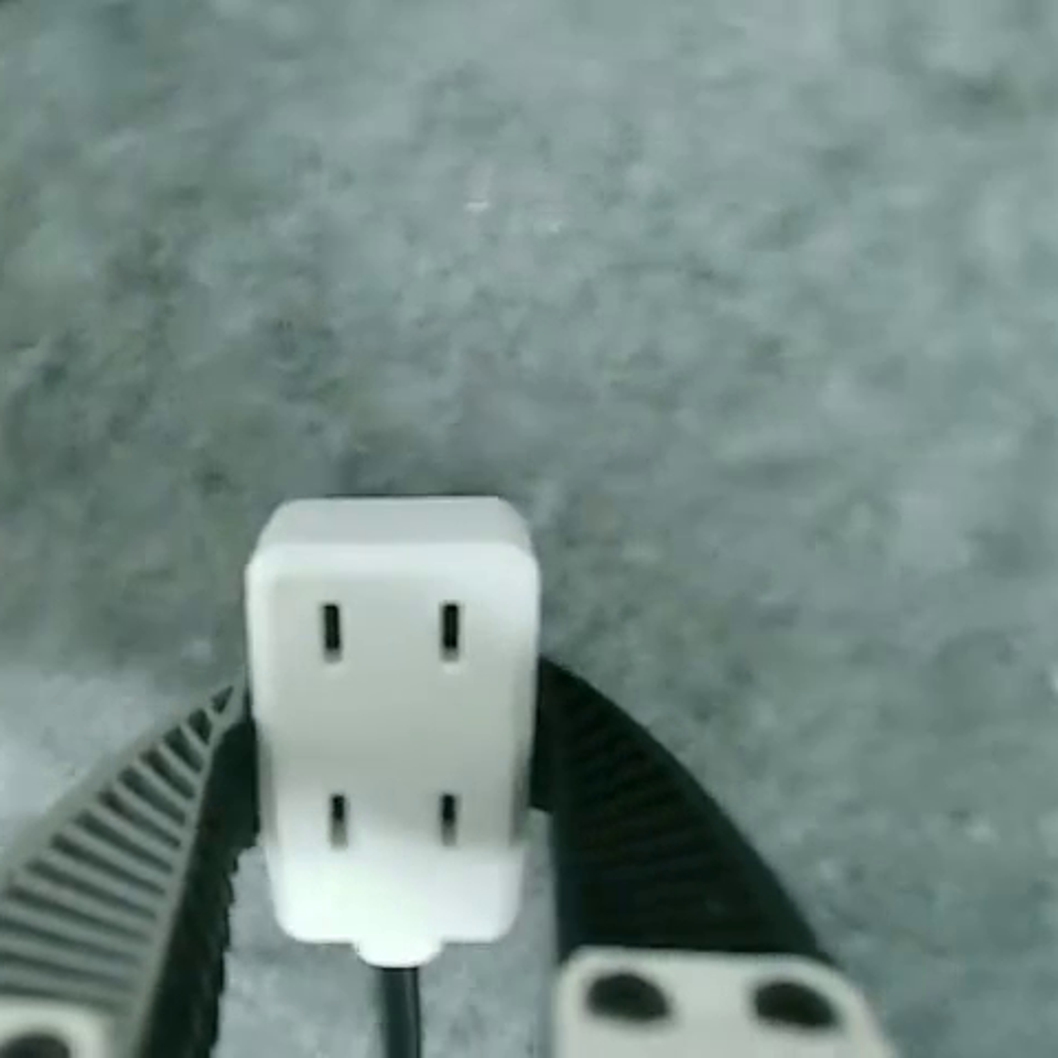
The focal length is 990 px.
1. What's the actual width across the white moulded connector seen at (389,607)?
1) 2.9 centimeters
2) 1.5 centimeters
1
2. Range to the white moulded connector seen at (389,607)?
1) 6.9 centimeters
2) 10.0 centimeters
2
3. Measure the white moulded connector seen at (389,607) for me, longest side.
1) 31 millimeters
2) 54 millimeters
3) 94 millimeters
2
